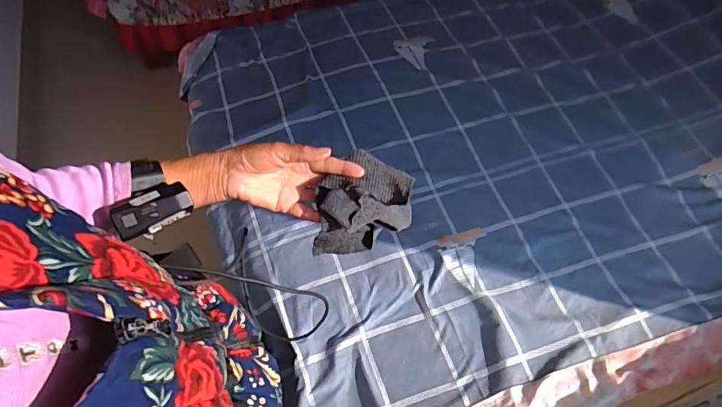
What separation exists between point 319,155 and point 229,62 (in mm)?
778

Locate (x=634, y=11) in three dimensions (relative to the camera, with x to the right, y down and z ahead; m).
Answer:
(0.757, -0.529, 1.254)

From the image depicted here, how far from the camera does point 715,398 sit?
80.4 cm

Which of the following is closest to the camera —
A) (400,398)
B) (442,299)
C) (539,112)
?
(400,398)

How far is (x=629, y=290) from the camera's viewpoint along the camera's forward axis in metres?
0.87

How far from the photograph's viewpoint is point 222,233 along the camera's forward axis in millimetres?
932

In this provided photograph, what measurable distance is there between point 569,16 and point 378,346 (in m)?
1.04

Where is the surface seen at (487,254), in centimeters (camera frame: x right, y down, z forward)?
(24.8, 10.0, 89.2)

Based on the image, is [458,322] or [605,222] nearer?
[458,322]

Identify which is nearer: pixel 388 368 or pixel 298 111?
pixel 388 368

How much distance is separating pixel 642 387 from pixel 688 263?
0.965 ft

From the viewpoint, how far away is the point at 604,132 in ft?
3.42

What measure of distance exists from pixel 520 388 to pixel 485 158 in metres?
0.48

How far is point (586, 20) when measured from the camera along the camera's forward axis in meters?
1.25

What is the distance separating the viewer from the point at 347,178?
1.695ft

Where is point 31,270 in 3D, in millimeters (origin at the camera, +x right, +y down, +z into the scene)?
(-163, 33, 225)

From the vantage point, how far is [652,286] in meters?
0.88

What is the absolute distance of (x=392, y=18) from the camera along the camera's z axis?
1.23m

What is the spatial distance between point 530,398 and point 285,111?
2.448ft

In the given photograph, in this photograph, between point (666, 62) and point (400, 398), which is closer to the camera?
point (400, 398)

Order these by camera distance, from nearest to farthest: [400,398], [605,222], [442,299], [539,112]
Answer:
[400,398] → [442,299] → [605,222] → [539,112]

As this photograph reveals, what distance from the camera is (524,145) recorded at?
1.02 meters

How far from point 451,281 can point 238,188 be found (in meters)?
0.51
